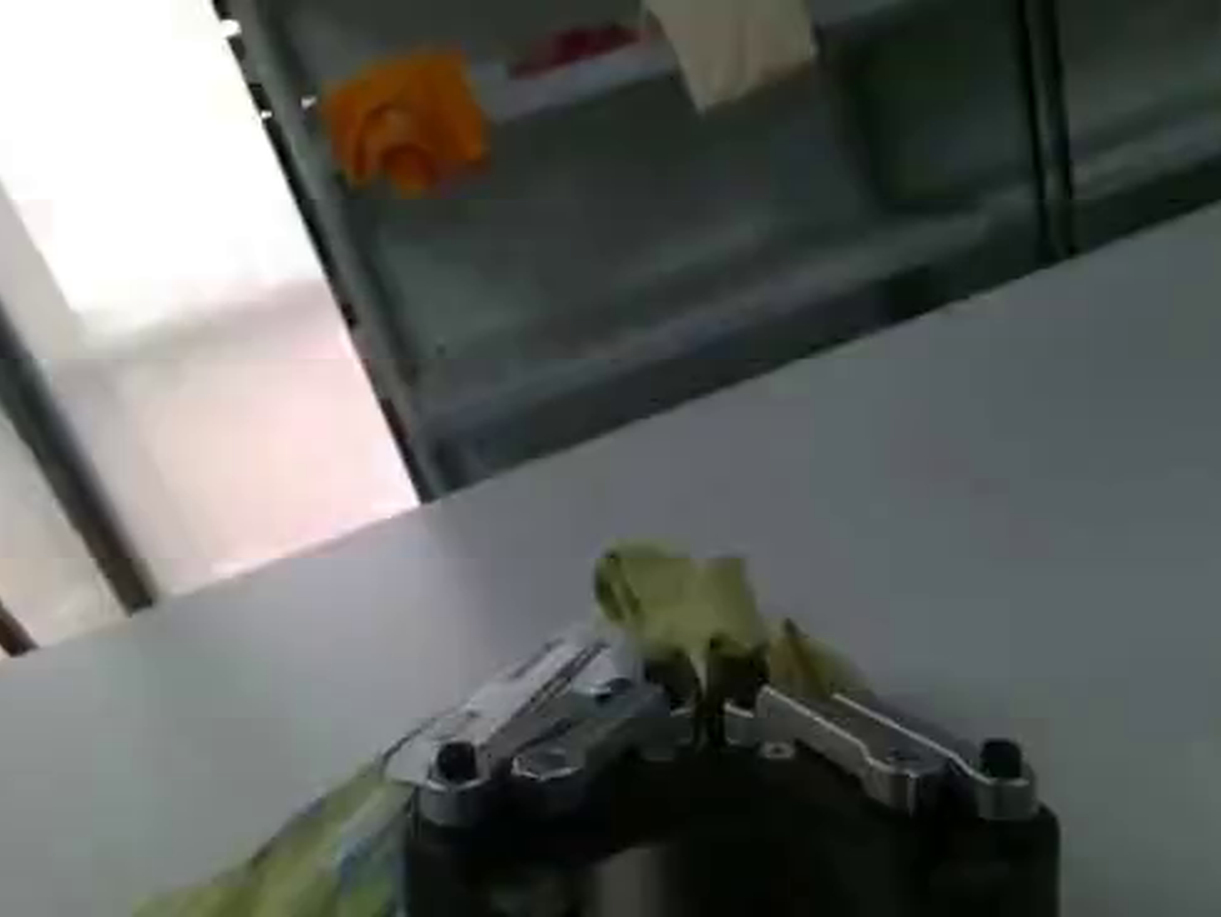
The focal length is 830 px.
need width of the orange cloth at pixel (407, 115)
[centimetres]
18.9 centimeters
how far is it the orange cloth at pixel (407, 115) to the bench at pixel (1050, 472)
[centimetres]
88.8 centimeters
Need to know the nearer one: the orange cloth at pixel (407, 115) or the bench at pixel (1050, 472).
The bench
